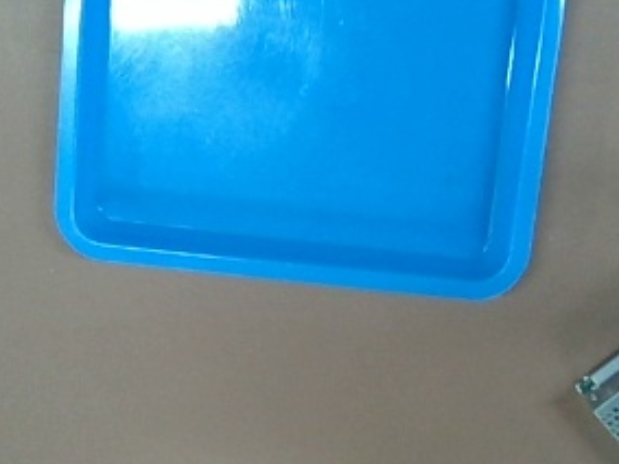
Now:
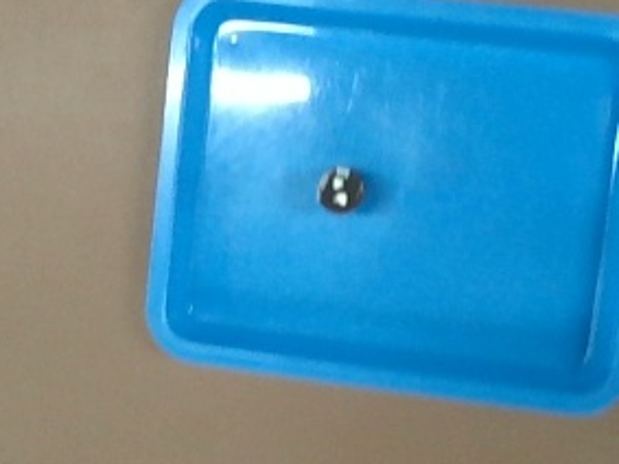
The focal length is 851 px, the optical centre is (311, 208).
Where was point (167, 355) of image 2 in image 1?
[79, 256]
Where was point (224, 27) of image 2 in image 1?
out of view
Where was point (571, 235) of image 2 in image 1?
[471, 127]
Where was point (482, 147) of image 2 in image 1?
[383, 42]
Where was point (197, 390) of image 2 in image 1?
[111, 289]
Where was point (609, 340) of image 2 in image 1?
[506, 227]
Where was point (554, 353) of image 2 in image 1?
[456, 242]
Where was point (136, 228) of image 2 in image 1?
[43, 130]
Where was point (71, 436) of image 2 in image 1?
out of view
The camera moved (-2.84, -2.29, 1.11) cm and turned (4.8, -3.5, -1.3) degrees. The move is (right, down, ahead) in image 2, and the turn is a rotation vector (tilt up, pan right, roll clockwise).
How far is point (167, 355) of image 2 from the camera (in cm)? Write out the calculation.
Same point in image 1: (79, 256)
Lens distortion: small
Without the rotation = (79, 256) rotated by (-4.8, 3.5, 1.3) degrees = (131, 322)
Parallax in x = 131 - 167 = -36 px
Pixels from centre = 131 - 311 = -180 px
Depth = (focal length * move right - pixels from centre * move ahead) / parallax = (851 * (-2.84) - (-180) * 1.11) / (-36) = (-2416.84 - (-199.8)) / (-36) = -2217.04 / (-36) = 61.6 cm
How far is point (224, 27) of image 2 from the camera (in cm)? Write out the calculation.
Same point in image 1: out of view, so can't triangulate
Estimated depth ≈ 59.0 cm
